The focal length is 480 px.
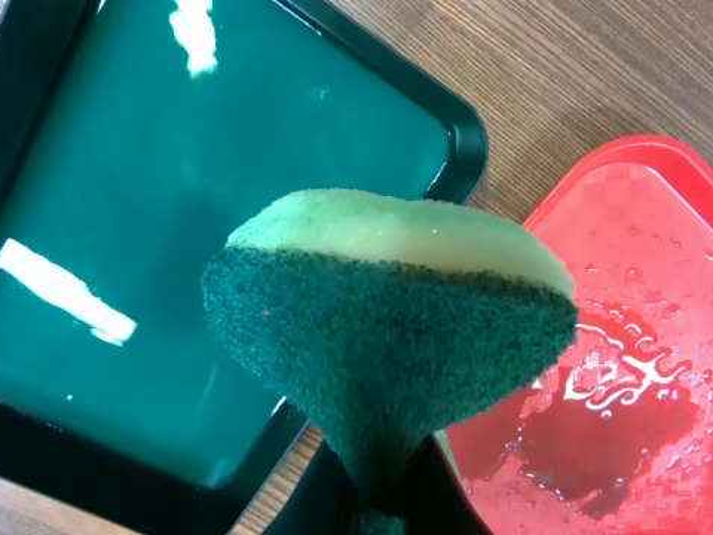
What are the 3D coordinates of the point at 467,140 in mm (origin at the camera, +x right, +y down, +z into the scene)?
(52, -59, 223)

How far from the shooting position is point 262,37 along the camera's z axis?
0.731 ft

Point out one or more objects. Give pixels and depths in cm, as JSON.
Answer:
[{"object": "sponge", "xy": [397, 312], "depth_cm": 6.8}]

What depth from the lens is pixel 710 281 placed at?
26.7 centimetres

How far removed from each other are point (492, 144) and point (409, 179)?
0.153 ft

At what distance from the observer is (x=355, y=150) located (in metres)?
0.239

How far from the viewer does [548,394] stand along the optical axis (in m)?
0.285

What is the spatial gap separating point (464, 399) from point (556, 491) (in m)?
0.288

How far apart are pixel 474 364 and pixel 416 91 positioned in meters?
0.181

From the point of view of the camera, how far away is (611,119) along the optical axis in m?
0.242

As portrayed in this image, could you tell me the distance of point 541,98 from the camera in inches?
9.36

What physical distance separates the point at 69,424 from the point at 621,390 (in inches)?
12.79

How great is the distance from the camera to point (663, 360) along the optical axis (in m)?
0.281

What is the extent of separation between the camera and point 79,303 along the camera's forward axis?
0.846 feet

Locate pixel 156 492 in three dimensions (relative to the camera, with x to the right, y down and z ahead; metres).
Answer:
(-0.114, 0.129, 0.280)

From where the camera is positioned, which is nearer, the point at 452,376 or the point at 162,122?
the point at 452,376

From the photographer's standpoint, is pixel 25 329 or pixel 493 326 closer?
pixel 493 326

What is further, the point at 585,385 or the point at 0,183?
the point at 585,385
